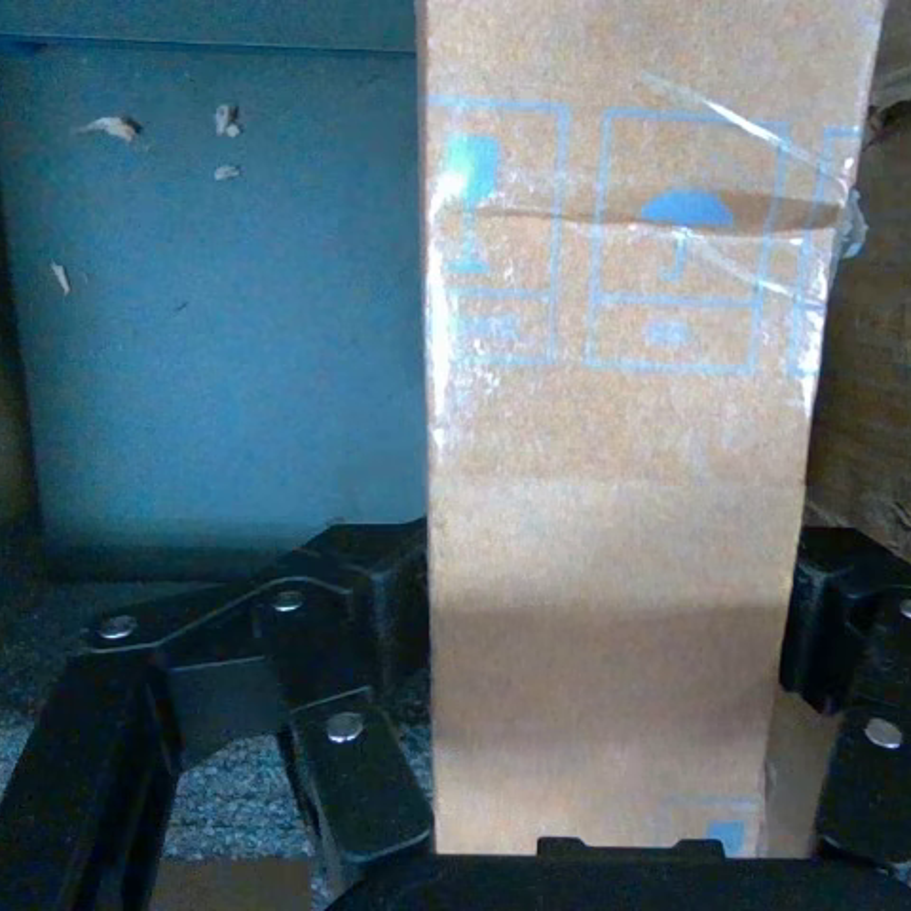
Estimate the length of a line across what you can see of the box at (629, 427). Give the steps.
True span ≈ 5.3 cm
Edge pixels: (429, 427), (809, 427)
Span in pixels = 809 − 429 = 380 px
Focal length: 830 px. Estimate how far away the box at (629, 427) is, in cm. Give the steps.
Distance from the camera = focal length × true span ÷ span in pixels = 830 × 5.3 ÷ 380 = 11.6 cm
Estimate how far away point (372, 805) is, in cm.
7.8
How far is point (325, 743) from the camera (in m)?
0.085
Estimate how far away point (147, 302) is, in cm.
27.1
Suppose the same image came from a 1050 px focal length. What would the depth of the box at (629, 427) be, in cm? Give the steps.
Distance from the camera = focal length × true span ÷ span in pixels = 1050 × 5.3 ÷ 380 = 14.6 cm
